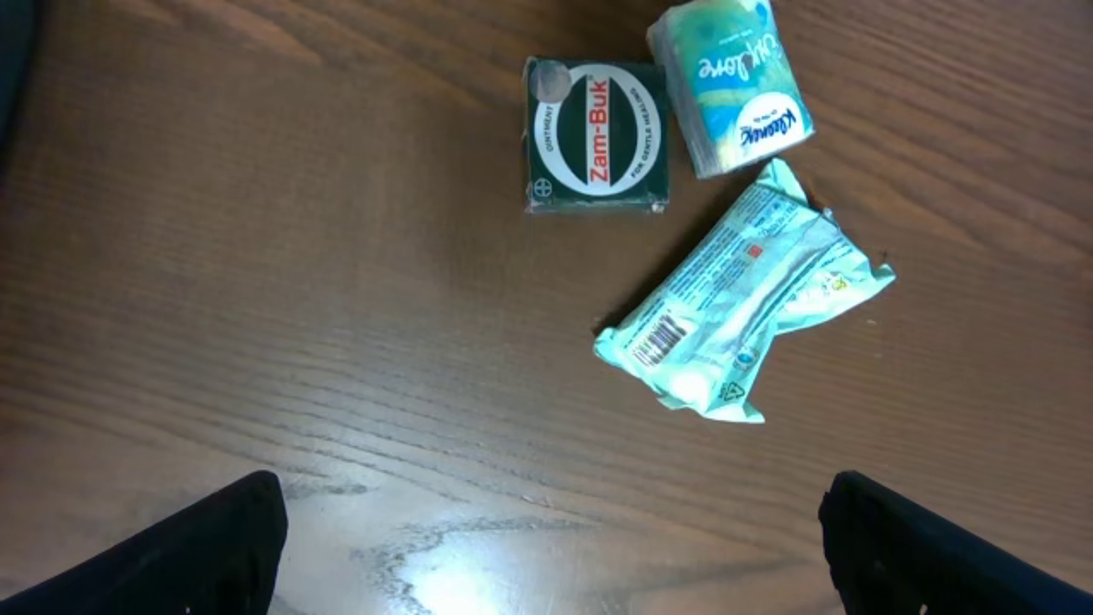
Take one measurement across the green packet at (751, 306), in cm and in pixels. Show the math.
Actual span ~ 10.8 cm
Edge pixels: (661, 399), (834, 222)
Span in pixels = sqrt((834 - 661)**2 + (399 - 222)**2) = 248 px
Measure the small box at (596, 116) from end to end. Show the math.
Actual span ~ 6.3 cm
Edge pixels: (596, 62), (596, 210)
Span in pixels = 210 - 62 = 148 px
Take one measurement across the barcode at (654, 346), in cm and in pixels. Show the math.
Actual span ~ 2.3 cm
Edge pixels: (640, 362), (676, 323)
Span in pixels = sqrt((676 - 640)**2 + (362 - 323)**2) = 53 px
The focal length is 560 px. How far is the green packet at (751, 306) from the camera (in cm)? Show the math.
Depth = focal length * actual span / span in pixels = 560 * 10.8 / 248 = 24.4 cm
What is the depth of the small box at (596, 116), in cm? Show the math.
Depth = focal length * actual span / span in pixels = 560 * 6.3 / 148 = 23.8 cm
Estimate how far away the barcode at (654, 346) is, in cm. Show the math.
Depth = focal length * actual span / span in pixels = 560 * 2.3 / 53 = 24.3 cm
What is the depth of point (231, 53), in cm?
24.0
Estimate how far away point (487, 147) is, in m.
0.256
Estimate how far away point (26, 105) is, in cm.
22.9
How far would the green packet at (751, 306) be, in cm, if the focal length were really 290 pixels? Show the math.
Depth = focal length * actual span / span in pixels = 290 * 10.8 / 248 = 12.6 cm
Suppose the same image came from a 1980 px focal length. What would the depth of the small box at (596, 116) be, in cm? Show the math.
Depth = focal length * actual span / span in pixels = 1980 * 6.3 / 148 = 84.3 cm
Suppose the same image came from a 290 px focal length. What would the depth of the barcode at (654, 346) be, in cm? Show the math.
Depth = focal length * actual span / span in pixels = 290 * 2.3 / 53 = 12.6 cm
